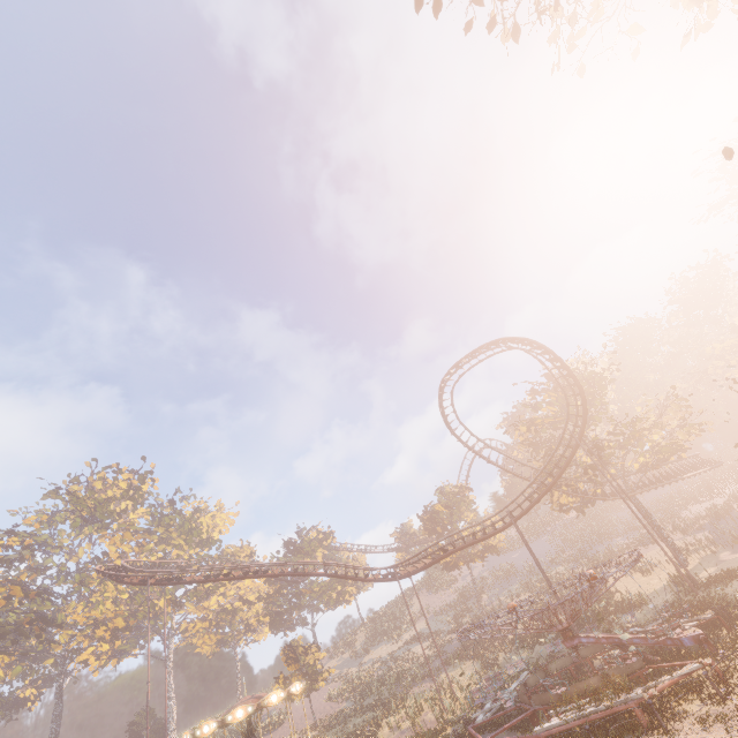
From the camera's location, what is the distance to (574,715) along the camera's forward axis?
486 inches

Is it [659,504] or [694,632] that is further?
[659,504]

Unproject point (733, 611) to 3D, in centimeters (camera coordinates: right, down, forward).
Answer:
(1680, 1117, 1698)

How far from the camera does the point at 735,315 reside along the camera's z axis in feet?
191

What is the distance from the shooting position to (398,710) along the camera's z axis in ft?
92.5

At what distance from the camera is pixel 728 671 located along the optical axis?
12258mm

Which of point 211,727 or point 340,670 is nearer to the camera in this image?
point 211,727

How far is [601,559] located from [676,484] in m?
37.4

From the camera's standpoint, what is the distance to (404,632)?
55.8 meters

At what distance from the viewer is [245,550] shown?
65.0 meters

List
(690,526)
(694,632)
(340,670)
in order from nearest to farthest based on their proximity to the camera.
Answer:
(694,632)
(690,526)
(340,670)

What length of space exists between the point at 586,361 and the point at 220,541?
59.0 m

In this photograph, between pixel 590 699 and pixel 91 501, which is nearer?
pixel 590 699

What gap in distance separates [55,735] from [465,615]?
52.9 meters

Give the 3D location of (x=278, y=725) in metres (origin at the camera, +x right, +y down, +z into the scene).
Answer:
(-9.99, 39.38, 40.72)

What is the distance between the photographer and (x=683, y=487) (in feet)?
191

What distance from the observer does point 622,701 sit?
11836mm

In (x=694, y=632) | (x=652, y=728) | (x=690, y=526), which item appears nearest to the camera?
(x=652, y=728)

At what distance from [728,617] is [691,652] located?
3.17 metres

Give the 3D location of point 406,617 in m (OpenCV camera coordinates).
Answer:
(6.21, 41.16, 61.12)

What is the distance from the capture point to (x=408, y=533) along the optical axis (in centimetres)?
7119

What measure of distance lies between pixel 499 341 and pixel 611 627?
22.3m

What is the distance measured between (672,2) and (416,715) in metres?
41.6
